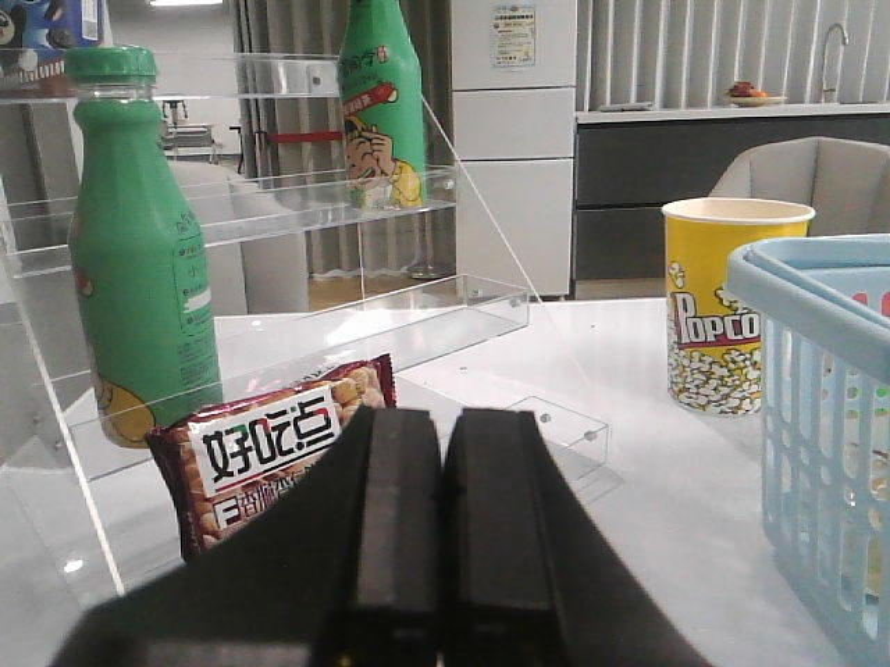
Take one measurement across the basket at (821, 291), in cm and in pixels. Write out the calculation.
Real size ≈ 21.0 cm
Edges: (808, 238), (808, 607)
Apparent size = 607 − 238 = 369 px
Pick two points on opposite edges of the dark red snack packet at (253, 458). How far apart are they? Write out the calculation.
Real size ≈ 13.5 cm
Edges: (171, 494), (395, 399)
Apparent size = √((395 − 171)² + (494 − 399)²) = 243 px
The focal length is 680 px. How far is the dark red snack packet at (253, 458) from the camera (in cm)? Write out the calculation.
Depth = focal length × real size / apparent size = 680 × 13.5 / 243 = 37.8 cm
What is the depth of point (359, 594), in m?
0.071
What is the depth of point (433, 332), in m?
0.491
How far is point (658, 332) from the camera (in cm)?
81.4
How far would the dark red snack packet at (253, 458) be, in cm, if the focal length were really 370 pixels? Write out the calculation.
Depth = focal length × real size / apparent size = 370 × 13.5 / 243 = 20.6 cm
